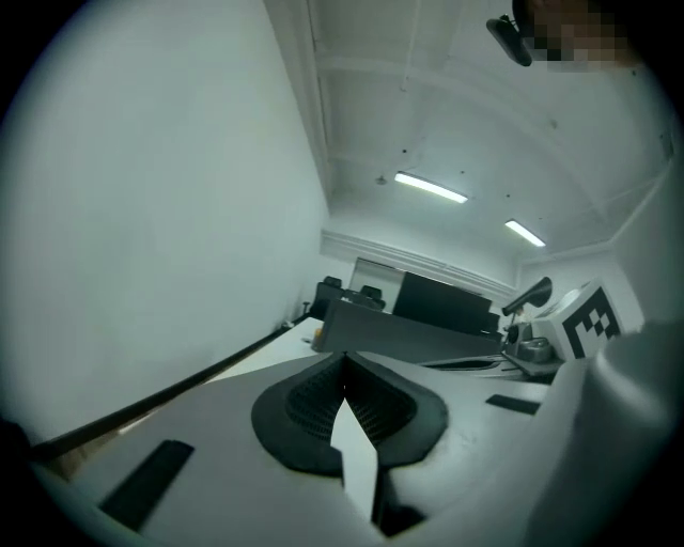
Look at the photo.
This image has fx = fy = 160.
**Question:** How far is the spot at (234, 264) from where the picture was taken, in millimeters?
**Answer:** 1138 millimeters.

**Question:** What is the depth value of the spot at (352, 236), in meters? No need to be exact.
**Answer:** 3.33 meters.

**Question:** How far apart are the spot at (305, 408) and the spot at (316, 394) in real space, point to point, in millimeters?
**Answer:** 11 millimeters.

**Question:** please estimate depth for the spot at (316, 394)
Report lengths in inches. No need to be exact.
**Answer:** 3 inches.

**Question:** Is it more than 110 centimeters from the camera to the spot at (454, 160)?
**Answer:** Yep.

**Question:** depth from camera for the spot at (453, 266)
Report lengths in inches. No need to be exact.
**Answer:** 120 inches.

